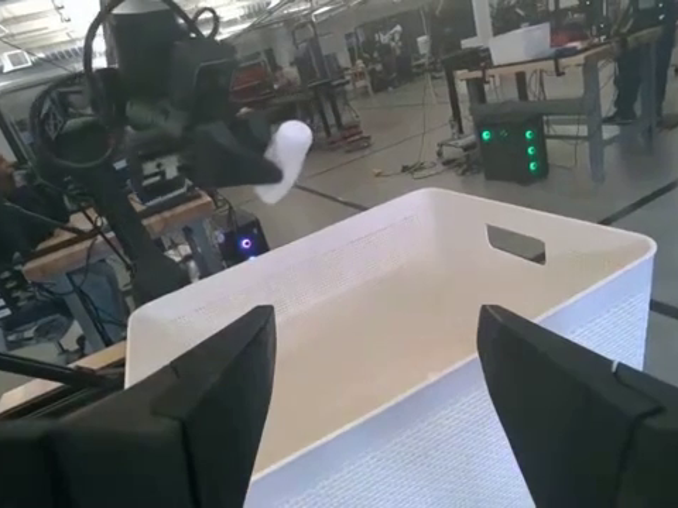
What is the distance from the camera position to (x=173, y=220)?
6.346 feet

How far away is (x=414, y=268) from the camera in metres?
0.554

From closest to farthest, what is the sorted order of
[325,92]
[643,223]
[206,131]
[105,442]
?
[105,442] → [206,131] → [643,223] → [325,92]

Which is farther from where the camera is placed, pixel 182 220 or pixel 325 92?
pixel 325 92

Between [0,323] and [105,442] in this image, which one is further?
[0,323]

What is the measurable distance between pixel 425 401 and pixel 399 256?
1.008ft

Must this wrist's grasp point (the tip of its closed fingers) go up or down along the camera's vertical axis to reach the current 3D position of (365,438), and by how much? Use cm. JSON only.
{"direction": "down", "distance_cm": 8.0}

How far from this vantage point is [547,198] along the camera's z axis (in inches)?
116.25

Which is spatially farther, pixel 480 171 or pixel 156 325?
pixel 480 171

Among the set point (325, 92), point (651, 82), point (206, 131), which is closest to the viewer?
point (206, 131)

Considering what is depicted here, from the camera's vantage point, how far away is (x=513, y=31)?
306.8cm

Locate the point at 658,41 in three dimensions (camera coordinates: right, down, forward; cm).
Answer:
(208.9, -138.8, 290.8)

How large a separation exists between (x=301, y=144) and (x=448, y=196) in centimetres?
20.5

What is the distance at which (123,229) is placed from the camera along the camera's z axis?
0.709 metres

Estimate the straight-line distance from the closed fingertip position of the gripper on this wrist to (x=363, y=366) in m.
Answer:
0.482

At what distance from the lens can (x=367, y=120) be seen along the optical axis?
185.43 inches

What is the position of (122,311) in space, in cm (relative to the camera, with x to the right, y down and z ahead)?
(-95.0, 25.0, 199.1)

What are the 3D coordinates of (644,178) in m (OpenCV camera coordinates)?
(1.896, -0.469, 2.779)

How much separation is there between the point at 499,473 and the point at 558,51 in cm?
317.9

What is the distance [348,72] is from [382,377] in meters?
4.539

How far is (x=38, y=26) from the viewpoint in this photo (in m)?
4.196

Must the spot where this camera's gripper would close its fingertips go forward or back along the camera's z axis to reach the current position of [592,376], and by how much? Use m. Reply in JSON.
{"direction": "back", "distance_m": 0.038}

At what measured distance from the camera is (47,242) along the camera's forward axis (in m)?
1.936

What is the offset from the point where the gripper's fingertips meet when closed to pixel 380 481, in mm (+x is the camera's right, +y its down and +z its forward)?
(13, 111, 147)

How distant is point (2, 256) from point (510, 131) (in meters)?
3.048

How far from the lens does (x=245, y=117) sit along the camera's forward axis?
0.430 metres

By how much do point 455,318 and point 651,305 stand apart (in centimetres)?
159.4
